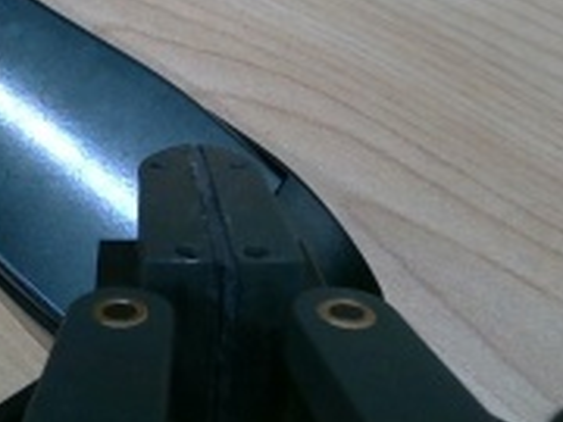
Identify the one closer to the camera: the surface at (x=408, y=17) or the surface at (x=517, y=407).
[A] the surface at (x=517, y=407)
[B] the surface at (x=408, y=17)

A

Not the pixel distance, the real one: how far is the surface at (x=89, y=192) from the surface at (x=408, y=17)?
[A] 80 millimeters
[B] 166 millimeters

A

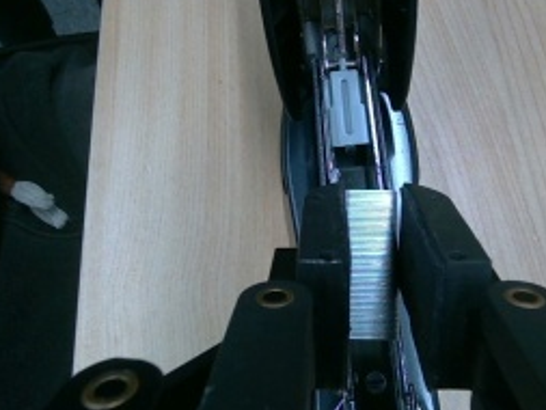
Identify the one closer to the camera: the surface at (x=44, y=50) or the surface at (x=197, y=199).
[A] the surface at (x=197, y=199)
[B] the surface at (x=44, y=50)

A

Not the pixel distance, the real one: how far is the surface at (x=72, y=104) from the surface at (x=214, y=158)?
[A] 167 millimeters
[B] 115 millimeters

A

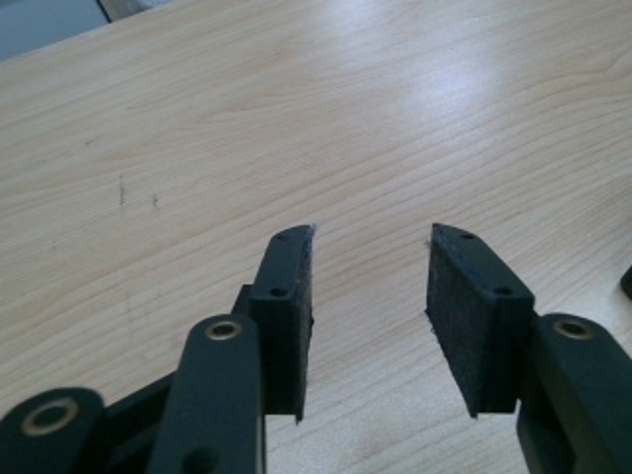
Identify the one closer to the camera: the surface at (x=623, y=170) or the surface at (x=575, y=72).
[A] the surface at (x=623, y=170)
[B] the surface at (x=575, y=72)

A

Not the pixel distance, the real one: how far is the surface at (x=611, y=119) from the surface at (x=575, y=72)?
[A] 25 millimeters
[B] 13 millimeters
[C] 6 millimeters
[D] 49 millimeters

D

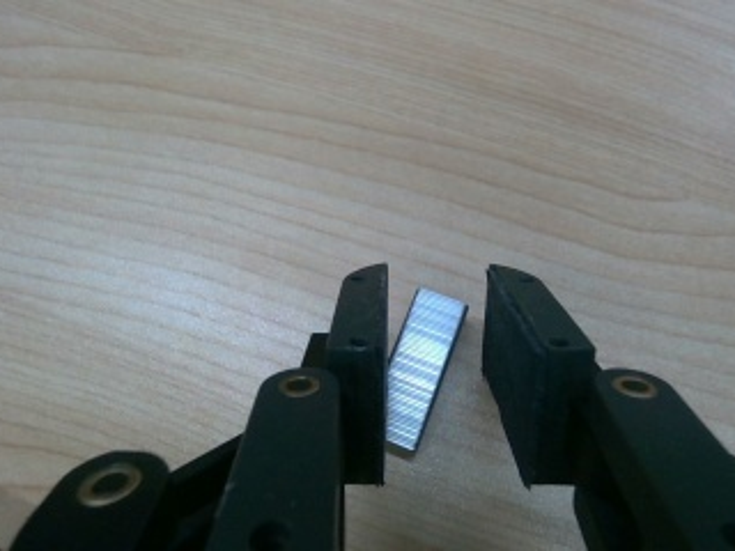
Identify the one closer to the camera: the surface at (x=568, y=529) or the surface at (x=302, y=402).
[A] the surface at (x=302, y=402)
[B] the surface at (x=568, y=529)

A

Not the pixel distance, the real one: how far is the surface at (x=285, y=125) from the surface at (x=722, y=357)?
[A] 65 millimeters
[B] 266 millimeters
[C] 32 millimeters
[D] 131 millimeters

D

